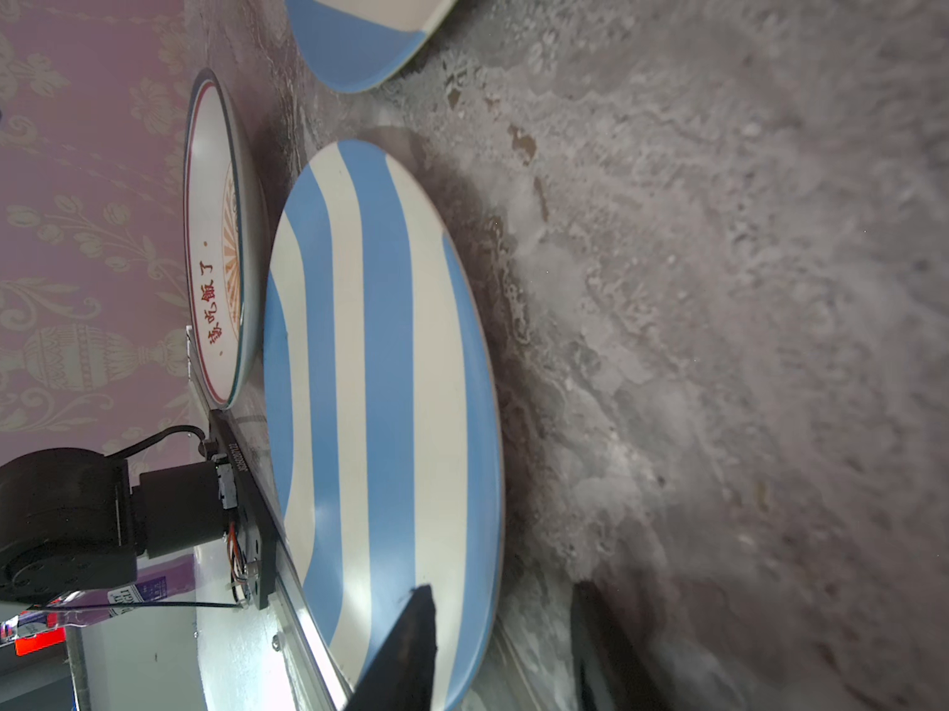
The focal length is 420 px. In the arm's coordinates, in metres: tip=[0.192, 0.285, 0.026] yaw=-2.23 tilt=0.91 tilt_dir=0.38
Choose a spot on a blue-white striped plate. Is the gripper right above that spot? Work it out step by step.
Blue-white striped plate: at (358, 37)
Spot straight below the gripper: (548, 580)
Gap right in the image ≈ -0.070 m
Gap up in the image ≈ 0.149 m
Image right, in the arm's axes = (cos(yaw), sin(yaw)) = (cos(-2.23), sin(-2.23)) = (-0.612, -0.790)
Image up, in the arm's axes = (-sin(yaw), cos(yaw)) = (0.790, -0.612)
Move = gap right × image right + gap up × image up = -0.070 × (-0.612, -0.790) + 0.149 × (0.790, -0.612) = (0.161, -0.036) m
Goal = tip + move = (0.192, 0.285) + (0.161, -0.036) = (0.353, 0.249) m
Distance to move = √(0.161² + (-0.036)²) = 0.165 m
Lined up (within 0.02 m)? 0.165 ≥ 0.02, so no
